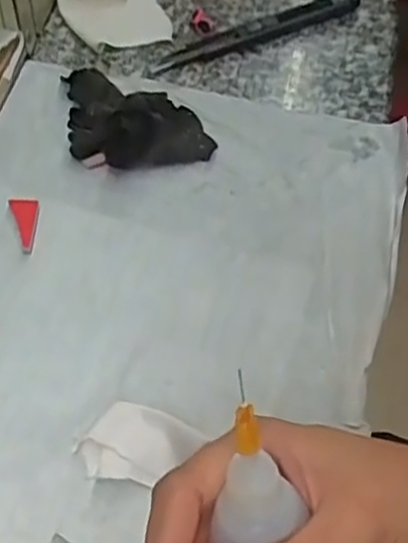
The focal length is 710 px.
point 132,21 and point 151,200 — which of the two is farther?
point 132,21

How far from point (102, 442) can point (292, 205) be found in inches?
6.91

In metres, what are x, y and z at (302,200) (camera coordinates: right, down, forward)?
(0.054, -0.039, 0.406)

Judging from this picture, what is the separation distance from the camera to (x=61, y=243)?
15.09 inches

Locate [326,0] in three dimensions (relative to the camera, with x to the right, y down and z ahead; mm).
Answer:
(81, -182, 510)

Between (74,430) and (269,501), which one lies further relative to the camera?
(74,430)

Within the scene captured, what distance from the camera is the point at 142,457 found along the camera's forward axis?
0.304 meters

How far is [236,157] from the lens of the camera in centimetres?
42.6

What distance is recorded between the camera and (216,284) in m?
0.374

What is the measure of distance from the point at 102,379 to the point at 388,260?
16.4cm

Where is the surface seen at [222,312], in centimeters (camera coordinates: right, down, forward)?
(0.9, 2.1, 36.2)

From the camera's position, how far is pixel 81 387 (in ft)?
1.080

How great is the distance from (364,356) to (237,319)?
6.4 centimetres

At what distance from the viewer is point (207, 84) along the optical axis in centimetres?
45.9

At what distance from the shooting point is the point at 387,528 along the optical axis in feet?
0.683

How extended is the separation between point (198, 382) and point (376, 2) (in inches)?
12.69

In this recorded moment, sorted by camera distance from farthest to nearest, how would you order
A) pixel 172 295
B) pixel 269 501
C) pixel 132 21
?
pixel 132 21 → pixel 172 295 → pixel 269 501

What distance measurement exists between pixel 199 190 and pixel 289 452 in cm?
21.9

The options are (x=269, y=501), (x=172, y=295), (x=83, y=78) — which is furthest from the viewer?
(x=83, y=78)

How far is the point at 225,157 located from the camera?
0.424 meters

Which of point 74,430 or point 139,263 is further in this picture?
point 139,263

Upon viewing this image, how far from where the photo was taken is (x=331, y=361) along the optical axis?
34.6 centimetres

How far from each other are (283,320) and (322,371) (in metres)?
0.033
